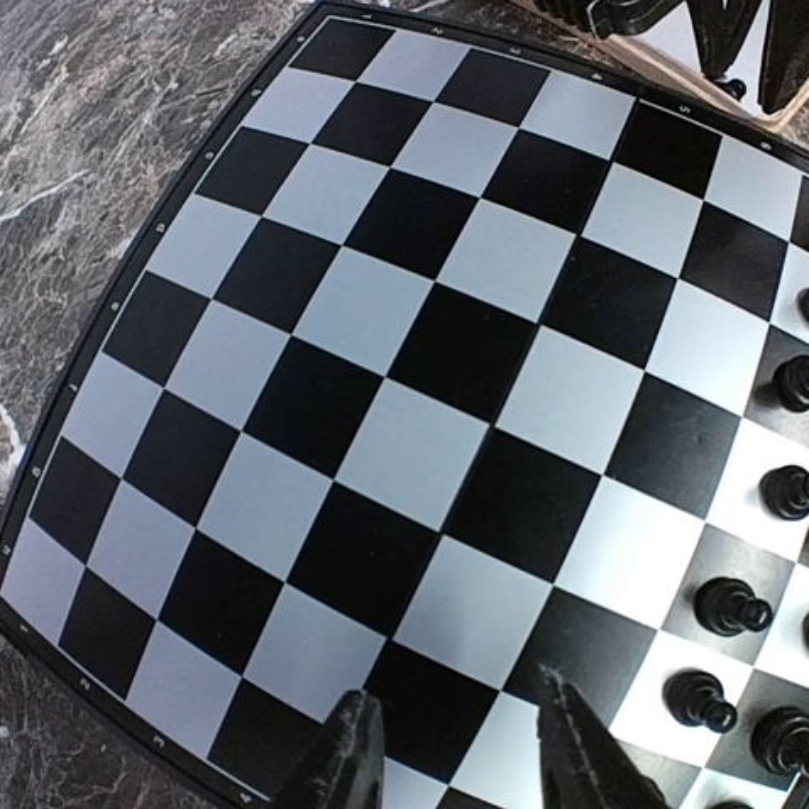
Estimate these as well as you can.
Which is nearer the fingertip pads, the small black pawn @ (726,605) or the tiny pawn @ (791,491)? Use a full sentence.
Checking the small black pawn @ (726,605) against the tiny pawn @ (791,491), the one nearer my gripper is the small black pawn.
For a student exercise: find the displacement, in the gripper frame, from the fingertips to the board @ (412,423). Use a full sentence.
Measured from the fingertips in the gripper frame, the board @ (412,423) lies 0.5 inches left, 0.7 inches up and 3.1 inches forward.
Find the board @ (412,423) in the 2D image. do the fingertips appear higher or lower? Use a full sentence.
The fingertips are lower in the 2D image.
